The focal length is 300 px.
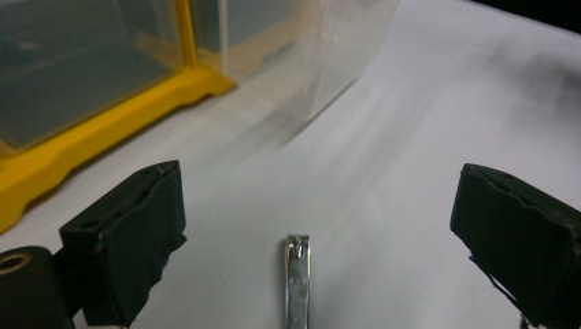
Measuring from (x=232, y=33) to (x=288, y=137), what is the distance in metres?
0.075

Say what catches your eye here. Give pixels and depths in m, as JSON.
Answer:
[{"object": "nail clipper", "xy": [296, 281], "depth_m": 0.135}]

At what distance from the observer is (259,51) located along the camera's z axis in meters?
0.172

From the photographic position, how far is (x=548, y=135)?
242 millimetres

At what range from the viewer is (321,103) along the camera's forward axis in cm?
19.1

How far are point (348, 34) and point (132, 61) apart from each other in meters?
0.126

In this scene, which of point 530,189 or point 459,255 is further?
point 459,255

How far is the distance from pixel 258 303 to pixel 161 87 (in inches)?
5.72

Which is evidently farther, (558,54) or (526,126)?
(558,54)

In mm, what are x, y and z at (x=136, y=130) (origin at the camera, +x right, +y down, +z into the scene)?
(-103, -23, 198)

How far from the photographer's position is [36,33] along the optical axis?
128 mm

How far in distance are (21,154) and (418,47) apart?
348 millimetres

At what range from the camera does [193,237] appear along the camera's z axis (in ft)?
0.502

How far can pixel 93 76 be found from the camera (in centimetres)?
15.8

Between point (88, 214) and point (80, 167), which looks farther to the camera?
point (80, 167)

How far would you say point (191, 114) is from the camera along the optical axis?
0.705 feet

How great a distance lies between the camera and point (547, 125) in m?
0.251

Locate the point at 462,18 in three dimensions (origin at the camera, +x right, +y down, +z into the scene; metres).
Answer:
(0.228, -0.194, 0.392)
